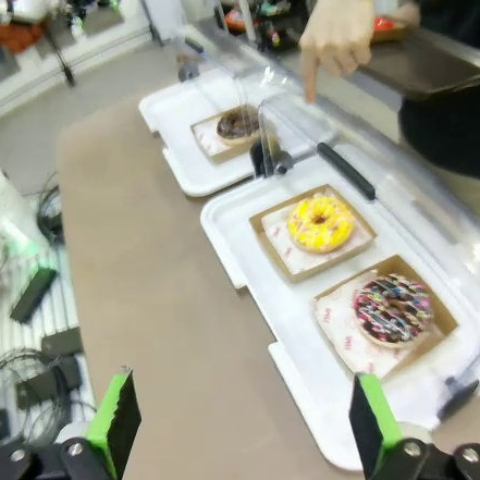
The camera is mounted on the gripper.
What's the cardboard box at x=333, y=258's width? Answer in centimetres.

Looks like 14.3 cm.

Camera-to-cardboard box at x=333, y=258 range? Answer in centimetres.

The cardboard box at x=333, y=258 sits about 51.2 cm away.

